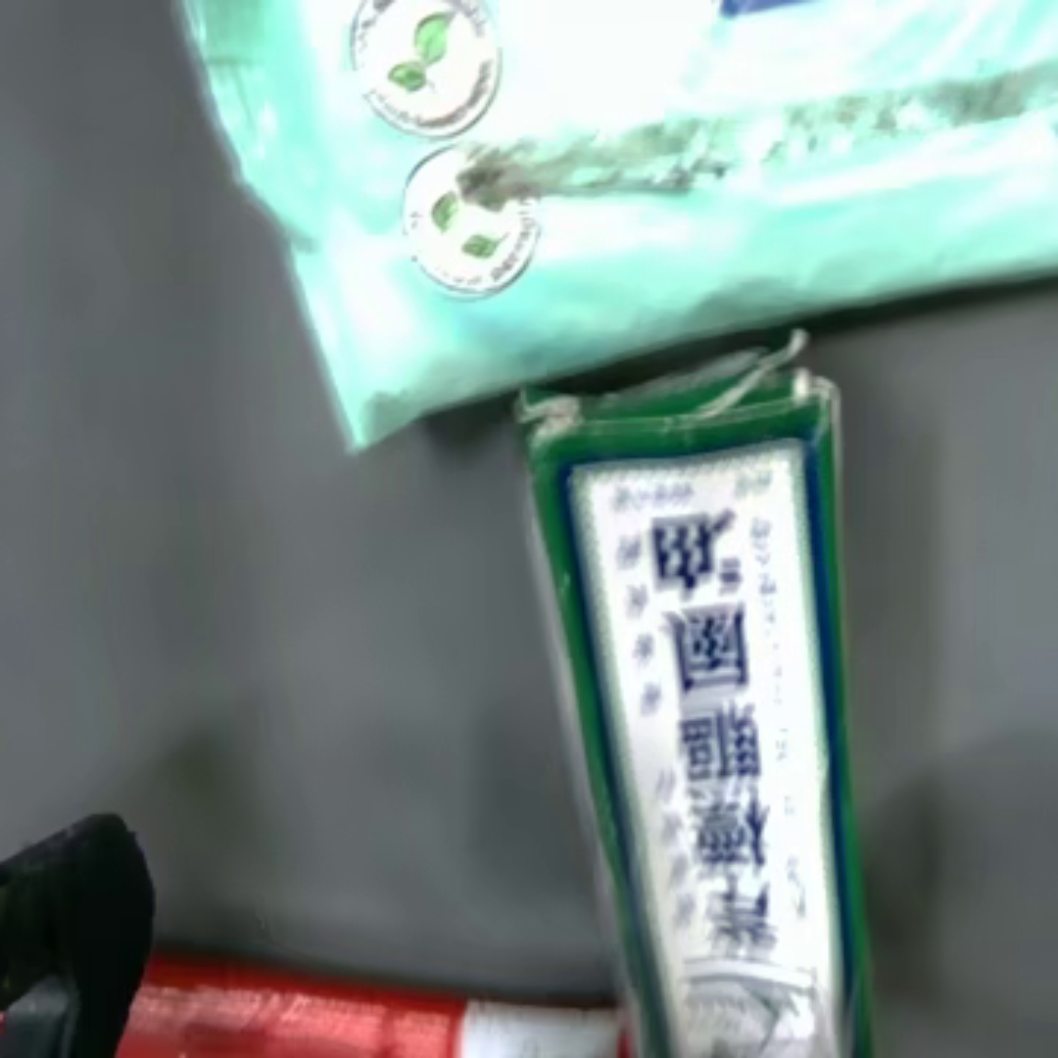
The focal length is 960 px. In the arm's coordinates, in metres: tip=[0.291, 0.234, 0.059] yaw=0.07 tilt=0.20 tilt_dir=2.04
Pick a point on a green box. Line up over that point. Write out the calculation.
Green box: pixel (700, 739)
Where the gripper would land: (643, 797)
Offset right in the image ≈ 0.007 m
Offset up in the image ≈ 0.008 m
Image right, in the arm's axes = (cos(yaw), sin(yaw)) = (cos(0.07), sin(0.07)) = (0.998, 0.070)
Image up, in the arm's axes = (-sin(yaw), cos(yaw)) = (-0.070, 0.998)
Move = offset right · image right + offset up · image up = 0.007 · (0.998, 0.070) + 0.008 · (-0.070, 0.998) = (0.006, 0.008) m
Target = tip + move = (0.291, 0.234) + (0.006, 0.008) = (0.297, 0.242) m
Length of the move = √(0.006² + 0.008²) = 0.010 m
Lined up before the move (within 0.02 m)? 0.010 < 0.02, so yes
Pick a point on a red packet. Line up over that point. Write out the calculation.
Red packet: pixel (292, 1012)
Where the gripper would land: (643, 797)
Offset right in the image ≈ -0.057 m
Offset up in the image ≈ -0.058 m
Image right, in the arm's axes = (cos(yaw), sin(yaw)) = (cos(0.07), sin(0.07)) = (0.998, 0.070)
Image up, in the arm's axes = (-sin(yaw), cos(yaw)) = (-0.070, 0.998)
Move = offset right · image right + offset up · image up = -0.057 · (0.998, 0.070) + (-0.058) · (-0.070, 0.998) = (-0.053, -0.062) m
Target = tip + move = (0.291, 0.234) + (-0.053, -0.062) = (0.238, 0.172) m
Length of the move = √((-0.053)² + (-0.062)²) = 0.082 m
Lined up before the move (within 0.02 m)? 0.082 ≥ 0.02, so no
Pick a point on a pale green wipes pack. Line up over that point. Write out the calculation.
Pale green wipes pack: pixel (877, 148)
Where the gripper would land: (643, 797)
Offset right in the image ≈ 0.022 m
Offset up in the image ≈ 0.069 m
Image right, in the arm's axes = (cos(yaw), sin(yaw)) = (cos(0.07), sin(0.07)) = (0.998, 0.070)
Image up, in the arm's axes = (-sin(yaw), cos(yaw)) = (-0.070, 0.998)
Move = offset right · image right + offset up · image up = 0.022 · (0.998, 0.070) + 0.069 · (-0.070, 0.998) = (0.017, 0.070) m
Target = tip + move = (0.291, 0.234) + (0.017, 0.070) = (0.308, 0.304) m
Length of the move = √(0.017² + 0.070²) = 0.072 m
Lined up before the move (within 0.02 m)? 0.072 ≥ 0.02, so no
